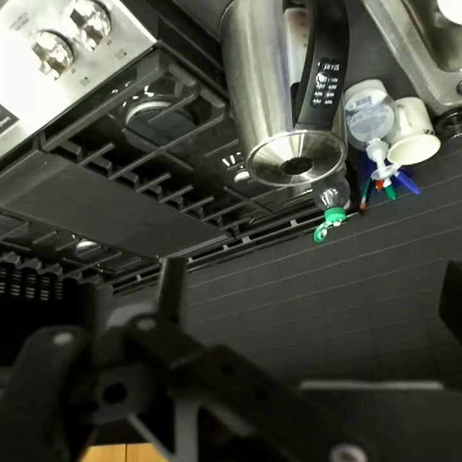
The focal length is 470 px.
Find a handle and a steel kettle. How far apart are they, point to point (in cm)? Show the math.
Handle: pixel (320, 92), depth ≈ 46.6 cm
Steel kettle: pixel (294, 149), depth ≈ 51.5 cm
Difference in the image plane ≈ 5.2 cm
Depth difference = 51.5 − 46.6 = 4.9 cm
Distance = √(difference in the image plane² + depth difference²) = √(5.2² + 4.9²) = 7.1 cm
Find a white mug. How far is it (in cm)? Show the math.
Position in the image: (414, 143)
Edges: (412, 163), (421, 100)
Size in the image = √((421 − 412)² + (163 − 100)²) = 64 px
Actual size ≈ 10.3 cm
Depth = focal length × actual size / size in the image = 470 × 10.3 / 64 = 75.6 cm
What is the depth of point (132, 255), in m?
1.17
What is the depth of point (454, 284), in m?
0.15
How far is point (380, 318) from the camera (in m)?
0.89
